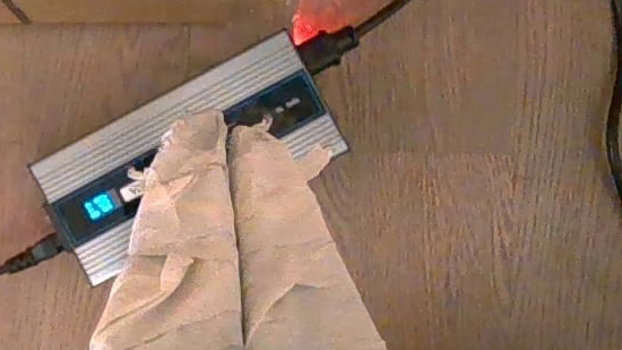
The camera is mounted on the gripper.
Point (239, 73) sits 54 cm from the camera.
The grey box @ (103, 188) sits 52 cm from the camera.
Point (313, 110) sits 55 cm from the camera.
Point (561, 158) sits 65 cm from the camera.
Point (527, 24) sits 64 cm from the camera.
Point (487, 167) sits 64 cm from the camera.
